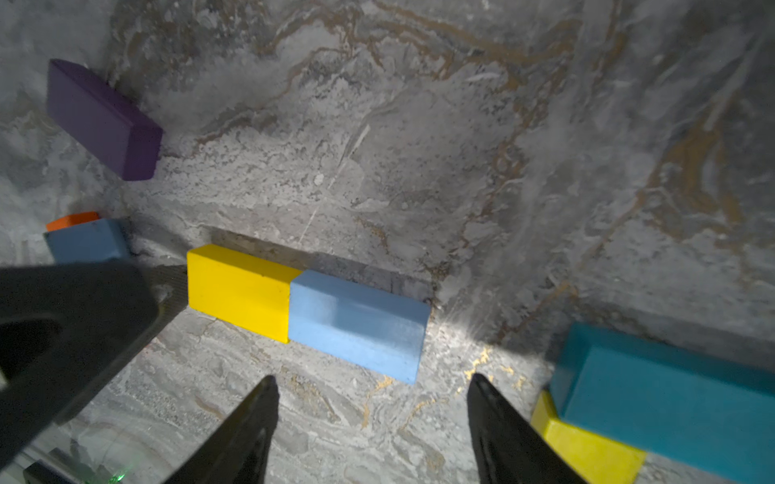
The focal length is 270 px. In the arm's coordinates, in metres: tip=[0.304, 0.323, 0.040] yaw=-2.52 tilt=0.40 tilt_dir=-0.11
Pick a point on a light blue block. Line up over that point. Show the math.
Light blue block: at (356, 326)
Going straight down, the gripper lands at: (389, 366)
Offset right in the image ≈ -0.013 m
Offset up in the image ≈ 0.014 m
Image right, in the arm's axes = (cos(yaw), sin(yaw)) = (cos(-2.52), sin(-2.52)) = (-0.813, -0.582)
Image up, in the arm's axes = (-sin(yaw), cos(yaw)) = (0.582, -0.813)
Move = offset right × image right + offset up × image up = -0.013 × (-0.813, -0.582) + 0.014 × (0.582, -0.813) = (0.019, -0.004) m
Goal = tip + move = (0.304, 0.323) + (0.019, -0.004) = (0.323, 0.319) m
Distance to move = √(0.019² + (-0.004)²) = 0.019 m
Already lined up (within 0.02 m)? 0.019 < 0.02, so yes
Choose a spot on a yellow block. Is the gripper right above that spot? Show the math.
Yellow block: at (239, 288)
Going straight down, the gripper lands at: (389, 366)
Offset right in the image ≈ -0.071 m
Offset up in the image ≈ 0.023 m
Image right, in the arm's axes = (cos(yaw), sin(yaw)) = (cos(-2.52), sin(-2.52)) = (-0.813, -0.582)
Image up, in the arm's axes = (-sin(yaw), cos(yaw)) = (0.582, -0.813)
Move = offset right × image right + offset up × image up = -0.071 × (-0.813, -0.582) + 0.023 × (0.582, -0.813) = (0.071, 0.023) m
Goal = tip + move = (0.304, 0.323) + (0.071, 0.023) = (0.375, 0.346) m
Distance to move = √(0.071² + 0.023²) = 0.075 m
Lined up (within 0.02 m)? 0.075 ≥ 0.02, so no
